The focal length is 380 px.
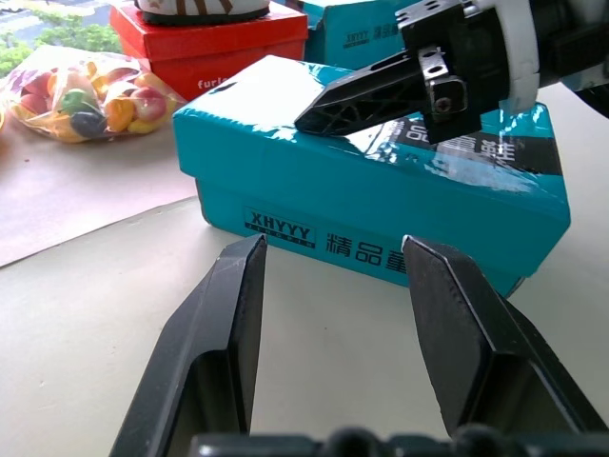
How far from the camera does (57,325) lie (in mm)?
200

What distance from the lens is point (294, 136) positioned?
19.5cm

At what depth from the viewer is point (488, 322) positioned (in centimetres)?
6.4

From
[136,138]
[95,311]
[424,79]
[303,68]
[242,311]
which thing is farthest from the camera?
[136,138]

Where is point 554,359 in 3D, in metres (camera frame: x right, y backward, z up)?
(0.043, -0.062, -0.022)

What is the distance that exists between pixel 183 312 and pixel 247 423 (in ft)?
0.082

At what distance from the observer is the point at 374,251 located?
0.217 metres

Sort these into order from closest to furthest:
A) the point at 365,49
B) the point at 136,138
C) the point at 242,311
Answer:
the point at 242,311
the point at 136,138
the point at 365,49

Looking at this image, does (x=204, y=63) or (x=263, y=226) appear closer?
(x=263, y=226)

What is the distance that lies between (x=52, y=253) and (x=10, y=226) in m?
0.047

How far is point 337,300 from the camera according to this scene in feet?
0.721

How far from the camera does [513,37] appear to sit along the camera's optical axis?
0.142 m

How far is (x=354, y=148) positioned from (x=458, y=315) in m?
0.135

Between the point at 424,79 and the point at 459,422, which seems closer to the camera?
the point at 459,422

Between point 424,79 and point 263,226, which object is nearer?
point 424,79

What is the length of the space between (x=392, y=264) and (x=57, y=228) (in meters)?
0.223

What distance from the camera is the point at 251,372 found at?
74mm

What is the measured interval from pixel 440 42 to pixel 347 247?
0.381ft

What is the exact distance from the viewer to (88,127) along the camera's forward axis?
305 millimetres

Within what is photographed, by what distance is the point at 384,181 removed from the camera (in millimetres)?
185

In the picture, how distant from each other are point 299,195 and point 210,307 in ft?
0.484

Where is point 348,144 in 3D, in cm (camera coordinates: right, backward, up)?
(2.4, -19.4, 4.4)

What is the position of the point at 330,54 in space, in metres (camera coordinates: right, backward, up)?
(0.035, -0.451, 0.212)
